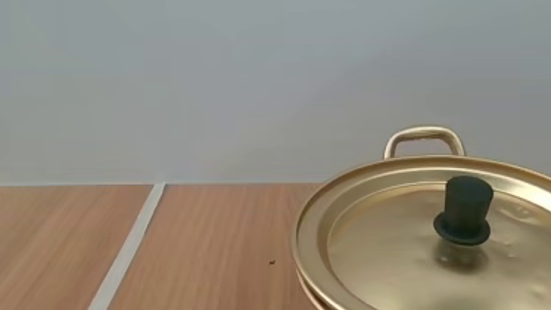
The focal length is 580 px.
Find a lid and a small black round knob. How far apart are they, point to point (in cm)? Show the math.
Lid: at (398, 245), depth ≈ 27.6 cm
Small black round knob: at (460, 223), depth ≈ 26.9 cm
Gap in the image plane ≈ 3.0 cm
Depth gap = 27.6 − 26.9 = 0.7 cm
Distance = √(gap in the image plane² + depth gap²) = √(3.0² + 0.7²) = 3.1 cm
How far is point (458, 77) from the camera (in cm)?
44.3
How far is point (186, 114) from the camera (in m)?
0.457
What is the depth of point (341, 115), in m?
0.460
